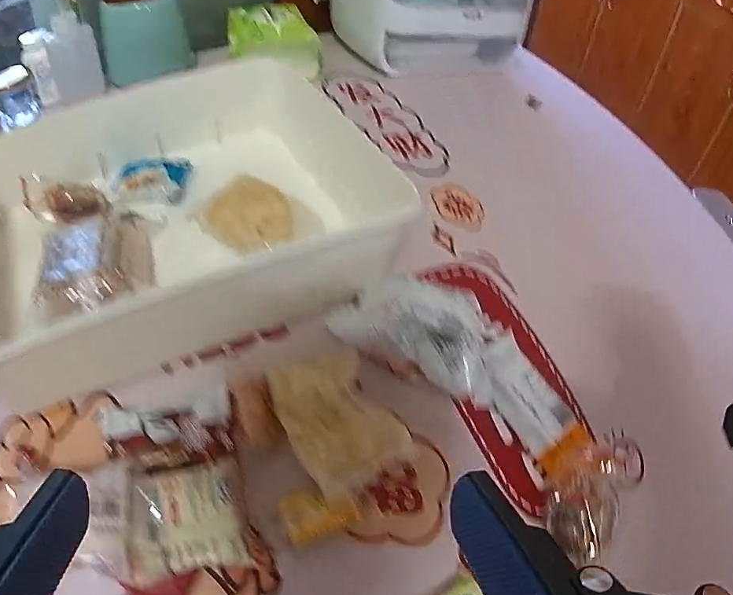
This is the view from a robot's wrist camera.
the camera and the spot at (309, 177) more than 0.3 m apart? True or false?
true
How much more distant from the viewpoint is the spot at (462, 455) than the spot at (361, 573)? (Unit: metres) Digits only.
0.056
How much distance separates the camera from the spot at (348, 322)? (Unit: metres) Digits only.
0.292
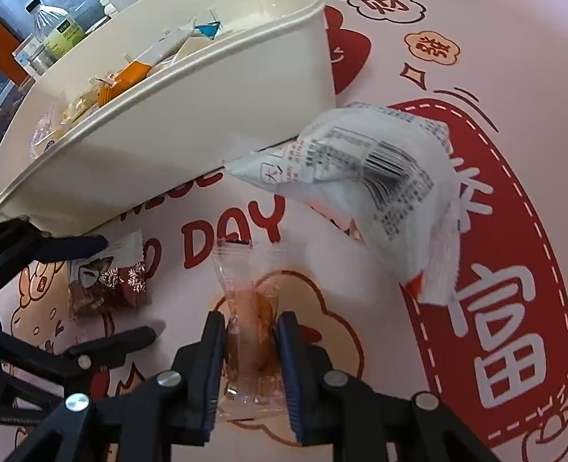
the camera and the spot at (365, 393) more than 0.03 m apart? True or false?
true
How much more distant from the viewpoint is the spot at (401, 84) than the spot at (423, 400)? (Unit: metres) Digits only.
0.130
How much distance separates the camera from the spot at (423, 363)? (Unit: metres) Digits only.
0.122
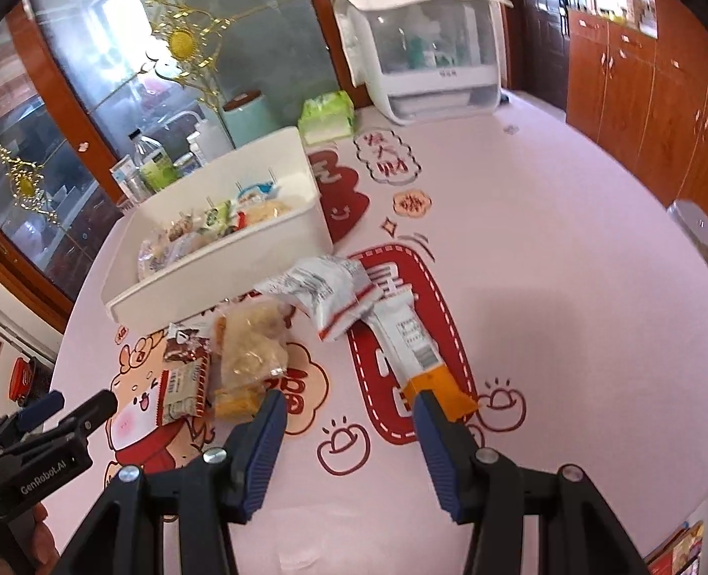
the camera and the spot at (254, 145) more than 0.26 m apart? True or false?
true
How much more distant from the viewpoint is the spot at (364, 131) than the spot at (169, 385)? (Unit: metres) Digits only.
0.272
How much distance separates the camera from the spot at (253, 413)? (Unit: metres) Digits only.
0.250
